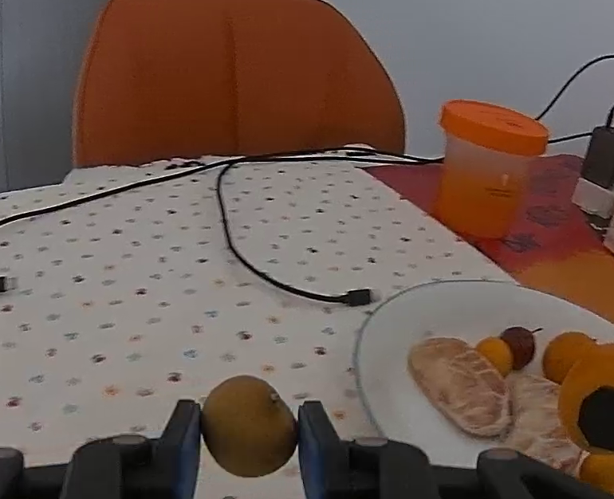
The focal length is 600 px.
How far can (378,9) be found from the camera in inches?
49.61

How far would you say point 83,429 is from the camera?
0.878 ft

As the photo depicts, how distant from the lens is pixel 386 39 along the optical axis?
4.128 feet

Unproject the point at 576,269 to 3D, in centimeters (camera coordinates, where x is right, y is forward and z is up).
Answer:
(25.3, 51.7, -1.7)

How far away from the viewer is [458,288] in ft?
1.211

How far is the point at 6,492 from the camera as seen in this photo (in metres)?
0.079

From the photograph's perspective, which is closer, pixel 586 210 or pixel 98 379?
pixel 98 379

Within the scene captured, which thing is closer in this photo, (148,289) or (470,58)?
(148,289)

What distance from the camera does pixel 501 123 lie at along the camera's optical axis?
49.9 centimetres

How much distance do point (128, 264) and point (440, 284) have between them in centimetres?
21.5

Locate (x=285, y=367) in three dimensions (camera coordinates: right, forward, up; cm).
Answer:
(-1.2, 33.7, -6.7)

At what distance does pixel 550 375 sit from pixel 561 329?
0.048m

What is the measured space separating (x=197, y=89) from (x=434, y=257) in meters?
0.433

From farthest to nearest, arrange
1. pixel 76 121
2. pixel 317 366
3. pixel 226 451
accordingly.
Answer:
pixel 76 121 > pixel 317 366 > pixel 226 451

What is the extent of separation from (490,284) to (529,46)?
0.754 m

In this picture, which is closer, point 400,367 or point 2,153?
point 400,367

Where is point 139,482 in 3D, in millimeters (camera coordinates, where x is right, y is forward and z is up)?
(-29, 96, -41)

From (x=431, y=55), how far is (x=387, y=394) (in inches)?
39.86

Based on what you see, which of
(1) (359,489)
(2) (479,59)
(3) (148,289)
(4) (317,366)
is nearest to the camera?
(1) (359,489)

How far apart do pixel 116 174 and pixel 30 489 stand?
49.5cm

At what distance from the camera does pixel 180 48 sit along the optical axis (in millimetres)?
735

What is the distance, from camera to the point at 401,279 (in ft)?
1.459

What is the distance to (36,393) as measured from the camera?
0.932ft
